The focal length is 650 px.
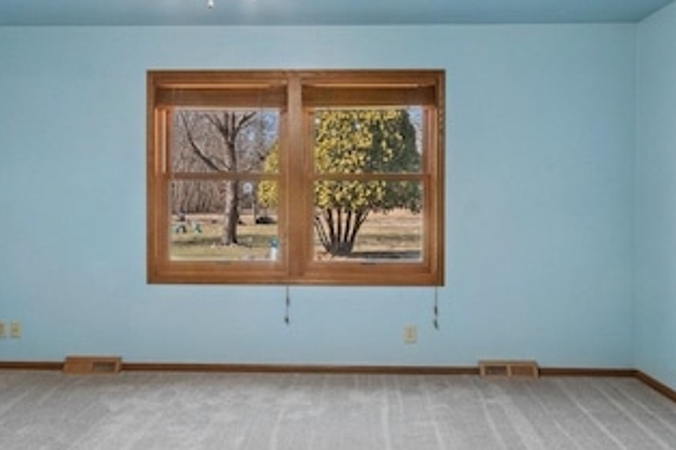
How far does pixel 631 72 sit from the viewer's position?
452cm

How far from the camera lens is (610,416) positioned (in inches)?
148

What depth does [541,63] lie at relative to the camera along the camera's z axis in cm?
452

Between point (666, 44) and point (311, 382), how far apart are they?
3162 millimetres

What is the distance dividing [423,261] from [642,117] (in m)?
1.80

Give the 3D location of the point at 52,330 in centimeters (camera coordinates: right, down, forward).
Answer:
(-204, 75, 468)

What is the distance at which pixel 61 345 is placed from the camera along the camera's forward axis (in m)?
4.68

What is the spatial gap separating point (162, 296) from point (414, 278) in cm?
179

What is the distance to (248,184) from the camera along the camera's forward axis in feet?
15.6

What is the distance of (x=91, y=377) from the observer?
4.50 metres

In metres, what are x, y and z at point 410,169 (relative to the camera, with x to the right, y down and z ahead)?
(0.53, -0.42, 4.73)

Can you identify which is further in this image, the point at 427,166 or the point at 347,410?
the point at 427,166

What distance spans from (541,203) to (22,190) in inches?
145

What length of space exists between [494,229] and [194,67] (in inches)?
95.0

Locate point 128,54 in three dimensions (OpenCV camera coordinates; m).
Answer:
(-1.50, -1.22, 4.58)

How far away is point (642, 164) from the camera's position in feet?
14.6

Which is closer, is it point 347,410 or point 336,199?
point 347,410

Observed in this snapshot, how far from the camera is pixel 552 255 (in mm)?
4578

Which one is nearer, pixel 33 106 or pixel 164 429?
pixel 164 429

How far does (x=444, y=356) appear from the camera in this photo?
461cm

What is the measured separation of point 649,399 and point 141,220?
3540 mm
